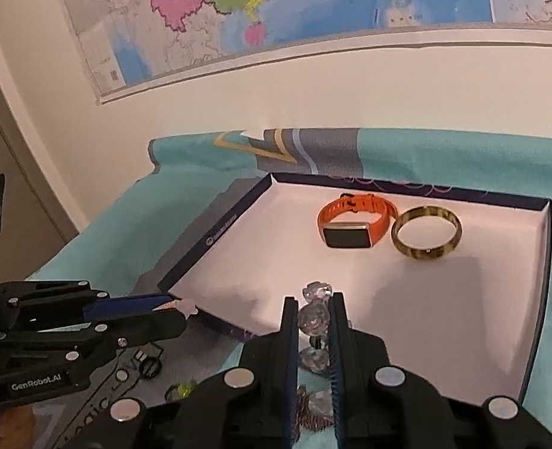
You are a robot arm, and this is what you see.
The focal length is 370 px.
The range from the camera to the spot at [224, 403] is 7 cm.
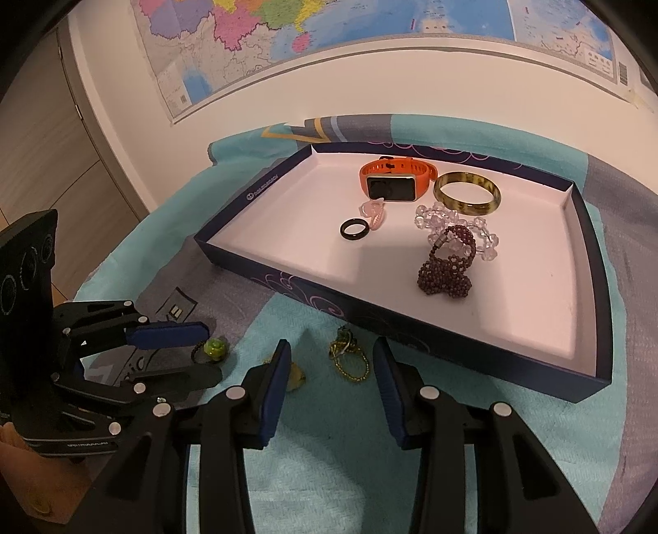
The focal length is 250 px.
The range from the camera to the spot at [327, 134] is 33 cm.
